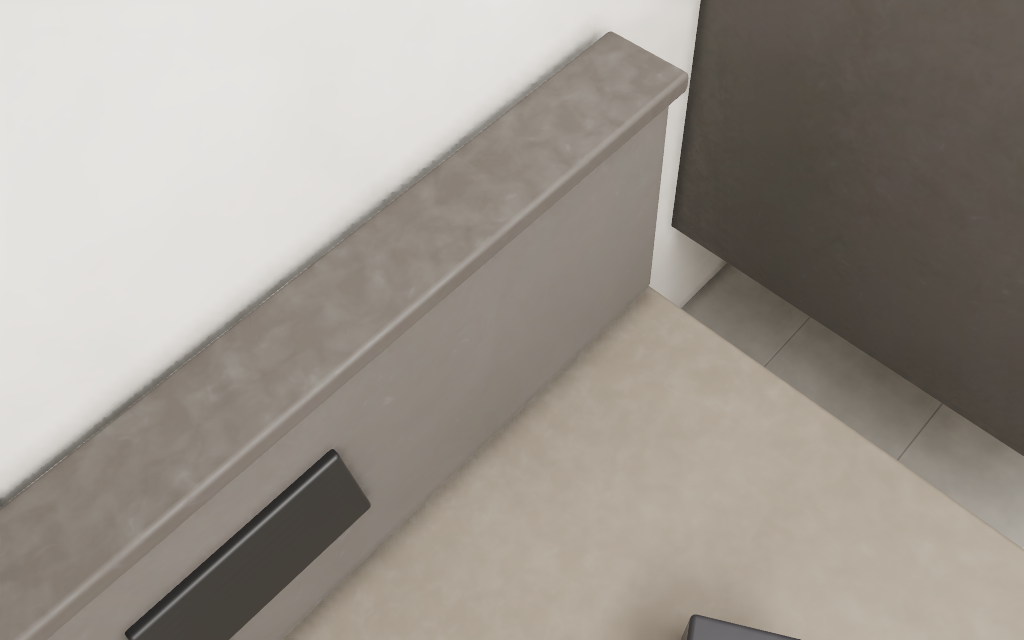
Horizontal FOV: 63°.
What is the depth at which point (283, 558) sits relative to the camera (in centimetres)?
126.5

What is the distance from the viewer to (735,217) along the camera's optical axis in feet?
6.436

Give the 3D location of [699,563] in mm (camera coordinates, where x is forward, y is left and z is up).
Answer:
(1507, -340, -441)

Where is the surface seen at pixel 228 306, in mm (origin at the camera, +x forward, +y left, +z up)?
(1134, 387, 18)

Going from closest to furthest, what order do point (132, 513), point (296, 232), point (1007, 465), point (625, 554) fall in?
point (132, 513) → point (296, 232) → point (625, 554) → point (1007, 465)

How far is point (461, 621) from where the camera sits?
1.487 meters

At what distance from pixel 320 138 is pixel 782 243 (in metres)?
1.195

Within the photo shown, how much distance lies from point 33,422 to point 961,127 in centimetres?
143.6

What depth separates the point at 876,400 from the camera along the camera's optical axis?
2454 millimetres

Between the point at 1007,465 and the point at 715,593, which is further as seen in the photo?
the point at 1007,465

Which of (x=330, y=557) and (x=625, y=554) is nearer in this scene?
(x=330, y=557)

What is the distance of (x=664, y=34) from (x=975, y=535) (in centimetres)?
107.8

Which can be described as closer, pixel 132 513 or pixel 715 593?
pixel 132 513

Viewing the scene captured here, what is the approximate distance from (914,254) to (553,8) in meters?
0.878

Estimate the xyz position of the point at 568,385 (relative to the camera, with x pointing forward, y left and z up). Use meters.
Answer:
(1.720, -0.117, -0.135)

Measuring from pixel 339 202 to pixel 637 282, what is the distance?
0.767 meters

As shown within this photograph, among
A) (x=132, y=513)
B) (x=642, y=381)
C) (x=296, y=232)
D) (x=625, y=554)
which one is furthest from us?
(x=642, y=381)

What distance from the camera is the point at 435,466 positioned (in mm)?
1531

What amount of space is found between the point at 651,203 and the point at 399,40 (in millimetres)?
642

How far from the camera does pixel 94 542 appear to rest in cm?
97.6

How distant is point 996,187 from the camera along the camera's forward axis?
139.5 cm

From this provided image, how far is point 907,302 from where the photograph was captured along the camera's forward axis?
1730mm

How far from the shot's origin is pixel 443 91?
1.202m
